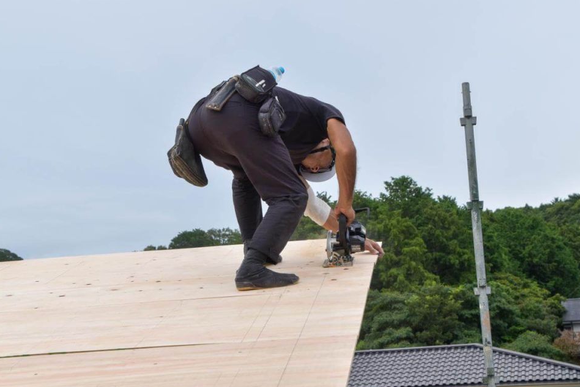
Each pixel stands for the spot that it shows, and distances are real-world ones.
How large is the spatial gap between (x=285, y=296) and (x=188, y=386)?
1.04 meters

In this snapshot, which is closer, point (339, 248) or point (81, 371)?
point (81, 371)

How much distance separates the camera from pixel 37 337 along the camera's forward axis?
3.10m

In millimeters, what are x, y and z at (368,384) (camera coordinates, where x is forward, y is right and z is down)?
(13153, 1362, 3336)

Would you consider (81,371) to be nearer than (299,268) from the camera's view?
Yes

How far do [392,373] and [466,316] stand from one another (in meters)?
15.0

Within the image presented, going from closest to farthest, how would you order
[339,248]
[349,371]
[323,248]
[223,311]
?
[349,371]
[223,311]
[339,248]
[323,248]

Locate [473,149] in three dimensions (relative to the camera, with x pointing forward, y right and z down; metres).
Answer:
(7.23, 1.78, -0.43)

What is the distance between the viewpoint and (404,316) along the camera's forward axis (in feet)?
87.5

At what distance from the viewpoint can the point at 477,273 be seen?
7446mm

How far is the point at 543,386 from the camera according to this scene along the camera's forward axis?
1257 centimetres

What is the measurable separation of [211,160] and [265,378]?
1.81 meters

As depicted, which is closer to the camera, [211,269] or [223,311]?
[223,311]

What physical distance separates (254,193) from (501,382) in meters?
9.77

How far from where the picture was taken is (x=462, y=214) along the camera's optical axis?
44.6 metres

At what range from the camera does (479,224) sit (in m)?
7.03

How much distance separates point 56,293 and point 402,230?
32.7m

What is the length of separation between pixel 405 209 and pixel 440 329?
15853mm

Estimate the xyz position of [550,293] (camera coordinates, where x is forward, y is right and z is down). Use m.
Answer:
(41.18, 14.32, 5.49)

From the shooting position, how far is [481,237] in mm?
7451

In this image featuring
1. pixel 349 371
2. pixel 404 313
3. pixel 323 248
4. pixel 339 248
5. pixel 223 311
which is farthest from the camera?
pixel 404 313

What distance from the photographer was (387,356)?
594 inches

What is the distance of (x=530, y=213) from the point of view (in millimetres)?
47220
